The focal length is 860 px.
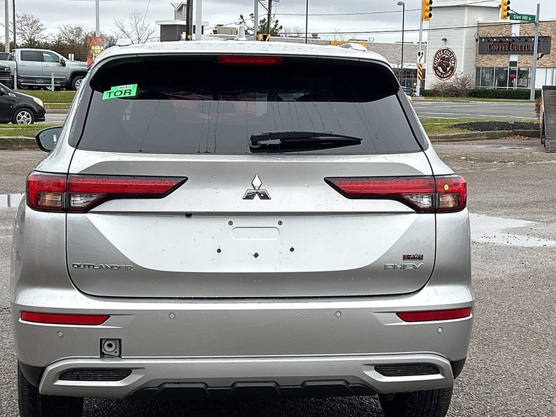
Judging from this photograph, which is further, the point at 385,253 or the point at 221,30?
the point at 221,30

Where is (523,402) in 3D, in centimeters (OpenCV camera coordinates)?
(129, 102, 450)

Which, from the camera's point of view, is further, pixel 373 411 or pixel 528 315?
pixel 528 315

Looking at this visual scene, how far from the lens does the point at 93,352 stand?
3.27 meters

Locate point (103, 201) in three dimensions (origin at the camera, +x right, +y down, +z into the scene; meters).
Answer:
(-0.66, -0.03, 3.26)

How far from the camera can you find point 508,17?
43.4m

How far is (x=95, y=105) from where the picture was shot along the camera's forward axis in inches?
139

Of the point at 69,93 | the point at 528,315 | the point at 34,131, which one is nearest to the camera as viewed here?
the point at 528,315

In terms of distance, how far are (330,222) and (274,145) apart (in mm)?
372

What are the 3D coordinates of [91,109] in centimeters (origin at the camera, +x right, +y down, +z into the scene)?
(-76, -40, 353)

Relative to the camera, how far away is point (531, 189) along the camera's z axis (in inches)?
531

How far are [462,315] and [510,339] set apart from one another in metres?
2.39

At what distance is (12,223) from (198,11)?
21995 mm

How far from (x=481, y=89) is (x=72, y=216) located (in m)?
75.3

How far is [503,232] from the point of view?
9.69 metres

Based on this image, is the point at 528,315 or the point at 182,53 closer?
the point at 182,53

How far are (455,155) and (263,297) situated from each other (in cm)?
1587

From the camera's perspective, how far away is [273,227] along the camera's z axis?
331 centimetres

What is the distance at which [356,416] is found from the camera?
14.1 feet

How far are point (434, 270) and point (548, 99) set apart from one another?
19.9 meters

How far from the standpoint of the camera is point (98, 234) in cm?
325

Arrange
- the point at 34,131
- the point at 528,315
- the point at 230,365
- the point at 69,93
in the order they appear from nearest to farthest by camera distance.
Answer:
the point at 230,365 < the point at 528,315 < the point at 34,131 < the point at 69,93

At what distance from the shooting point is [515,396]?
4584mm
